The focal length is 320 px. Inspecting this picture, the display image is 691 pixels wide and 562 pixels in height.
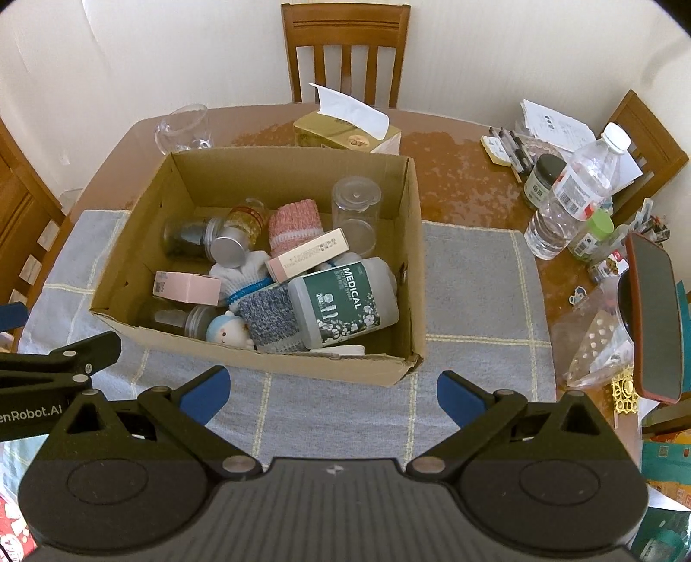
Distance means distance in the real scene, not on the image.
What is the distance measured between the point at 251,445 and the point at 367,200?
0.854ft

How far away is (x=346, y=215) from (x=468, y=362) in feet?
0.645

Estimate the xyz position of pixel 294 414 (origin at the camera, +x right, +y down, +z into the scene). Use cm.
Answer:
(-4.0, 11.2, 29.5)

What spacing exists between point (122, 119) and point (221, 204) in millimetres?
1186

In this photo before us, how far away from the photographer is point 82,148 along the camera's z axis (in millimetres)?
1122

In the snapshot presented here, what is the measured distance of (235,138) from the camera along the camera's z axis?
1.564 ft

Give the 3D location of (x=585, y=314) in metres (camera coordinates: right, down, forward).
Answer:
(0.284, 0.018, 0.285)

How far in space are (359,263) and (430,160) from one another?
0.964ft

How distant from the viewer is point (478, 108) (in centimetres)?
84.8

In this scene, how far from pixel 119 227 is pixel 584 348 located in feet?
2.077

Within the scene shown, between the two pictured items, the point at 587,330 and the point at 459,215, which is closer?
the point at 587,330

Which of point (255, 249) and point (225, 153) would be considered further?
point (255, 249)

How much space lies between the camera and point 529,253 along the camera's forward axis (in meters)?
0.374

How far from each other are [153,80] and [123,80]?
0.501 ft

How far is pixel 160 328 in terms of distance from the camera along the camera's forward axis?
0.294 metres

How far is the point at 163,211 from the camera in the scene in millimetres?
322

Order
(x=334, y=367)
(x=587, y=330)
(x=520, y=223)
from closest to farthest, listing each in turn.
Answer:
1. (x=334, y=367)
2. (x=587, y=330)
3. (x=520, y=223)

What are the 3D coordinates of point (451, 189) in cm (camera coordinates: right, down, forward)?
(16.9, -15.9, 43.0)

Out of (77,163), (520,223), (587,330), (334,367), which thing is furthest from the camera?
(77,163)

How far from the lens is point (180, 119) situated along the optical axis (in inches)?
17.31

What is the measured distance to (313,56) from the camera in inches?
31.53

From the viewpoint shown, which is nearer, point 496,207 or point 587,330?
point 587,330

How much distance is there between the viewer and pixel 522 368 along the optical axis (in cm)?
30.9
